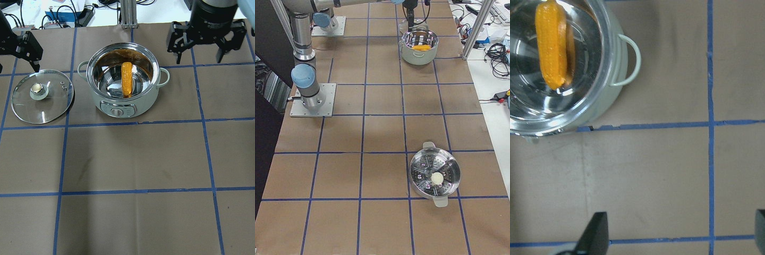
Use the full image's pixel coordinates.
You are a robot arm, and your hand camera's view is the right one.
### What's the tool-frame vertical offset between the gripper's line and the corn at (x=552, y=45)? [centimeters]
up 16.3

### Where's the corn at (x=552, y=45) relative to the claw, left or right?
left

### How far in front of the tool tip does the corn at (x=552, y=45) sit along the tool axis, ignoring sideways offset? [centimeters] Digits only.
22.8

